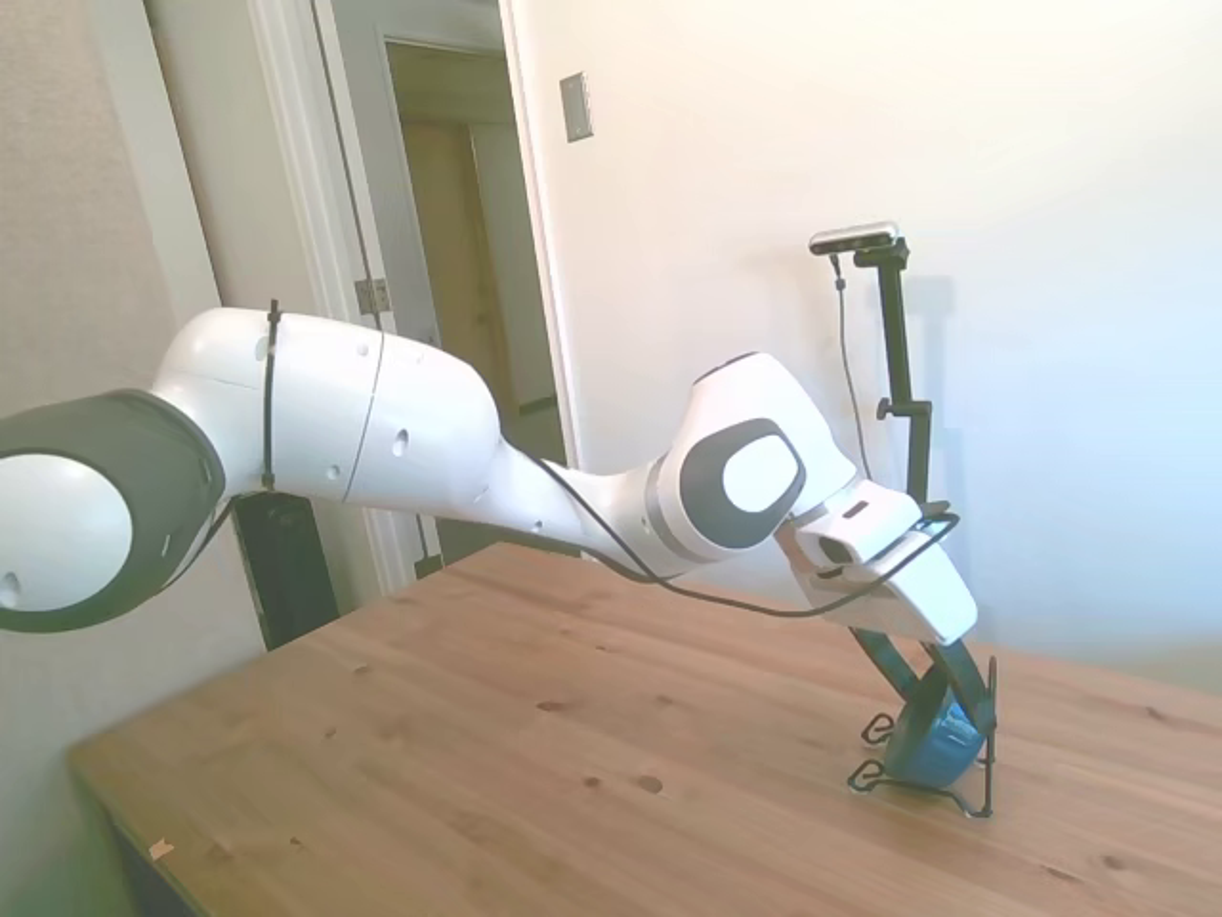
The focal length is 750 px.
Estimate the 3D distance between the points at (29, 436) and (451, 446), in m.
0.197
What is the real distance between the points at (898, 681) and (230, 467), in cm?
55.6
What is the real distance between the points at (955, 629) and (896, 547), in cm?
6.7
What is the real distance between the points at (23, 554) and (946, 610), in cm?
52.5
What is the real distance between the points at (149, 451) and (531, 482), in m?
0.278
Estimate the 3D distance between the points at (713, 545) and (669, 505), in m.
0.042
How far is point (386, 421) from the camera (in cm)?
42.0
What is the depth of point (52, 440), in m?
0.325
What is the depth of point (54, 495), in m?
0.317
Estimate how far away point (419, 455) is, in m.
0.431
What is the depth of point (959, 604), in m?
0.520
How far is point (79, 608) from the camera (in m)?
0.329
